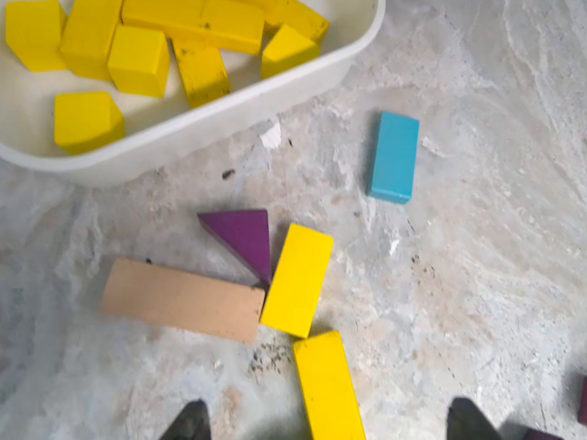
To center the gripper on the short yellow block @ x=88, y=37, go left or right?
left

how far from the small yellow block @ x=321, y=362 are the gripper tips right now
5.9 in

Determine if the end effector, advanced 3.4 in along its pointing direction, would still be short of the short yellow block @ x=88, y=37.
yep

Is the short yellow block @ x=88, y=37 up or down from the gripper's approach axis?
up

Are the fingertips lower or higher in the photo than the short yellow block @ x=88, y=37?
lower

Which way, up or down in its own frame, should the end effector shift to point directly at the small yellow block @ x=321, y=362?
down

